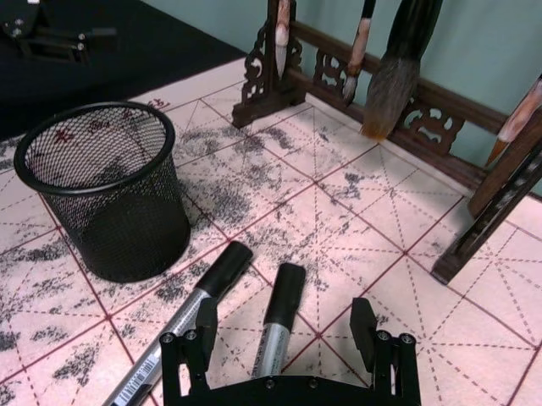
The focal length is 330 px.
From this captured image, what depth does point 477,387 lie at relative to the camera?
199mm

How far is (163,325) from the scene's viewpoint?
0.721 feet

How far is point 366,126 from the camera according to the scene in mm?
264

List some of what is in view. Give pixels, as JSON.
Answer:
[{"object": "black-capped water-based marker", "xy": [275, 339]}]

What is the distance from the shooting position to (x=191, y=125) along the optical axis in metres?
0.373

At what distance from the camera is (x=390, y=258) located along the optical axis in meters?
0.261

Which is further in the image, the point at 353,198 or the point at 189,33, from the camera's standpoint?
the point at 189,33

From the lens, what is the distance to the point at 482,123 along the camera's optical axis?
0.219 m

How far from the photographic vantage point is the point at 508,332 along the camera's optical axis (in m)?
0.222

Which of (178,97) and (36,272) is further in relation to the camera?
(178,97)

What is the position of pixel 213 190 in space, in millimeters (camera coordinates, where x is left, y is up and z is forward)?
(50, 11, 304)

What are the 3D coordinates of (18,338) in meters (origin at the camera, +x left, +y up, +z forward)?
(0.159, -0.086, 0.209)

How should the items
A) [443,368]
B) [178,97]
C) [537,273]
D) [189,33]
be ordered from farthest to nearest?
[189,33]
[178,97]
[537,273]
[443,368]

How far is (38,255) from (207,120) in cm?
21.4

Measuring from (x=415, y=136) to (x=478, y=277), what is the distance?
0.390 ft

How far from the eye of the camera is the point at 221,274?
22.9cm

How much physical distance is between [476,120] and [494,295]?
0.417ft
